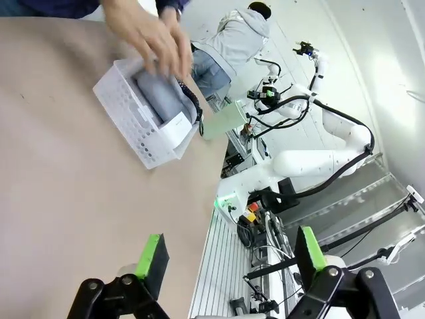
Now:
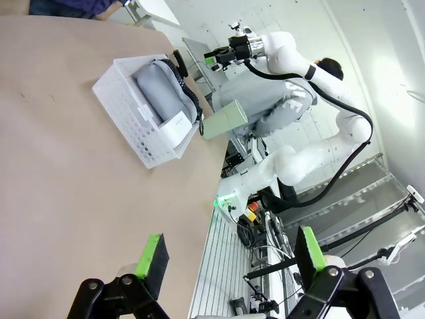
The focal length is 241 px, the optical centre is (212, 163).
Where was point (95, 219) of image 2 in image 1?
[96, 220]
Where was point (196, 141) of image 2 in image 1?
[196, 141]
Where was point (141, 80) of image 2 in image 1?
[141, 81]
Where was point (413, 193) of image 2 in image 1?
[413, 193]
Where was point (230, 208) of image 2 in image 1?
[230, 208]
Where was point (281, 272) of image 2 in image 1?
[281, 272]
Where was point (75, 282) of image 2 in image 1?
[76, 283]
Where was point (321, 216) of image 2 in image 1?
[320, 216]
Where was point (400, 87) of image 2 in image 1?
[399, 87]
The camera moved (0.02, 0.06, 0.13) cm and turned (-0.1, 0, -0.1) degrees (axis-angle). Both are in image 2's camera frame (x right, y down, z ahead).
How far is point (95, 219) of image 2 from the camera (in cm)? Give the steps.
Same point in image 1: (96, 220)
Lens distortion: too large to triangulate
Depth by eye ≈ 29.7 cm
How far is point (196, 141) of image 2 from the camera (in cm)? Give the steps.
Same point in image 1: (196, 141)
Lens distortion: small
Without the rotation = (196, 141) rotated by (0.1, 0, 0.1) degrees = (196, 141)
Parallax in x = 196 - 196 = 0 px, too small to triangulate
Depth by eye ≈ 75.7 cm
